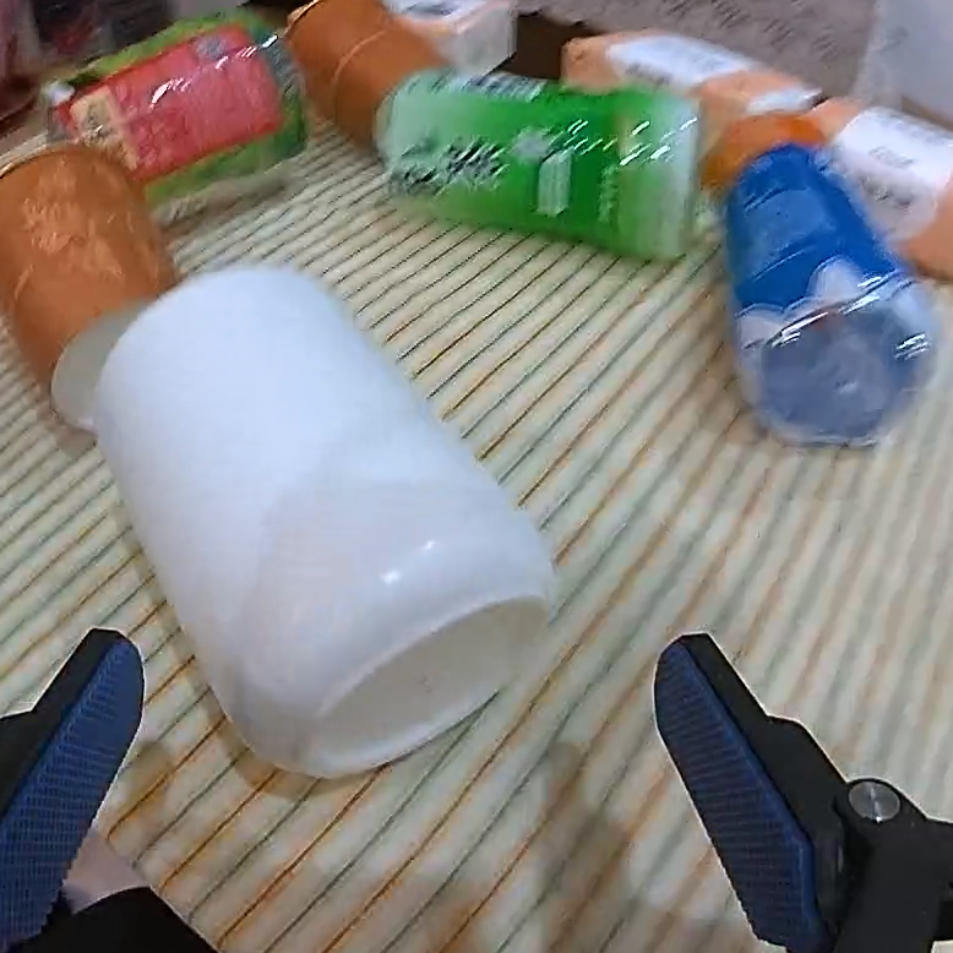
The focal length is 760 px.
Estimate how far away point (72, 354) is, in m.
0.20
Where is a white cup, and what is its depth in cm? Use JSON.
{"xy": [354, 583], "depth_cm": 11.7}
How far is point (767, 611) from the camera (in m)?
0.18
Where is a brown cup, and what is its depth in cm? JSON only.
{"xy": [69, 251], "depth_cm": 20.5}
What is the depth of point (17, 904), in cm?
6.6
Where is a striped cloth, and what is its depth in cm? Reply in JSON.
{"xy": [504, 926], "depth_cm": 13.4}
